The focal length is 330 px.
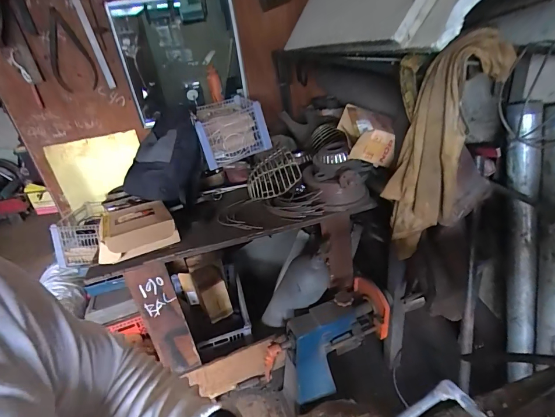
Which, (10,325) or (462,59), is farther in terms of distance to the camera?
(462,59)

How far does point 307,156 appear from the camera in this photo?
4.396ft

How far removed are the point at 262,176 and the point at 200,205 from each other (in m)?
0.264

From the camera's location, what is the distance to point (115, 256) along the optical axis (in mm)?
940

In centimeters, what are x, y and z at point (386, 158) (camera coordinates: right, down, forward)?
(33.8, -15.4, 104.0)

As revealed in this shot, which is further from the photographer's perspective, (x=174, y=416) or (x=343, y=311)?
(x=343, y=311)

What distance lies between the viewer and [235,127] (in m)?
1.350

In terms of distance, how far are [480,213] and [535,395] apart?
76.0 cm

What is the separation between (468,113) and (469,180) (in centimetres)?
52.2

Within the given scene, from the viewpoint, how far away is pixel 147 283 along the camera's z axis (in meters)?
1.034

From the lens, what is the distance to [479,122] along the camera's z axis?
124.1 centimetres

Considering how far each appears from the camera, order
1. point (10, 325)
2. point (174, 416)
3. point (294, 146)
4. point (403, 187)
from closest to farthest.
point (10, 325)
point (174, 416)
point (403, 187)
point (294, 146)

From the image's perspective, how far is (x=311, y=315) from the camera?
3.949 ft

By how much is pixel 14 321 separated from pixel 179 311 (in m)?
0.975

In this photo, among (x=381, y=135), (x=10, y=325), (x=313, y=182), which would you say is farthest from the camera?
(x=313, y=182)

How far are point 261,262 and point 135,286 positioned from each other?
91.4cm

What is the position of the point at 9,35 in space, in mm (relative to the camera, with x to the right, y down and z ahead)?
(-1100, -708, 1368)

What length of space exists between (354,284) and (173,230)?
717 millimetres

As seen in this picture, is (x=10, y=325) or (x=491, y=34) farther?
(x=491, y=34)

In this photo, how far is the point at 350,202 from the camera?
1.102 metres

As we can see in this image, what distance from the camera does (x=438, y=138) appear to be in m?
0.771

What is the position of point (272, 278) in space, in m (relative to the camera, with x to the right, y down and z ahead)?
(-0.030, 0.392, 1.877)

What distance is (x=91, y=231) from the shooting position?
4.663 ft
